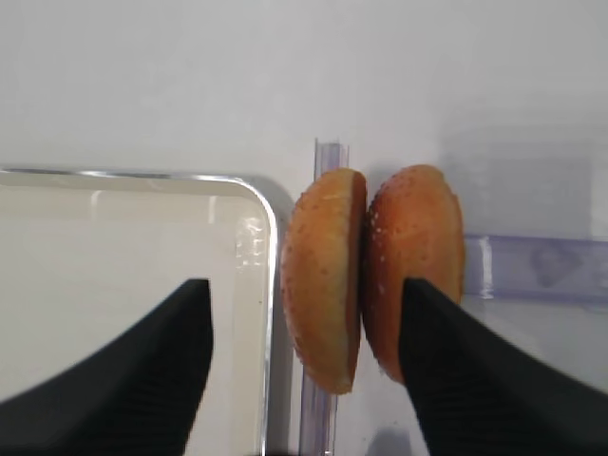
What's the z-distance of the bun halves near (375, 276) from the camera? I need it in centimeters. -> 18.1cm.
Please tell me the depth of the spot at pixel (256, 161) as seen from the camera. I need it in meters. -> It's about 0.277m away.
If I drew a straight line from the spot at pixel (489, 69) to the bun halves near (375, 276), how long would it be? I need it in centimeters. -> Approximately 14.1cm.
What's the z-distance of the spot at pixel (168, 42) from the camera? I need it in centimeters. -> About 28.7cm.
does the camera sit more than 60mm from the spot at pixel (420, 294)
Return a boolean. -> true
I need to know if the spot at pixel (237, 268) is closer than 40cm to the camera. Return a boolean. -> true
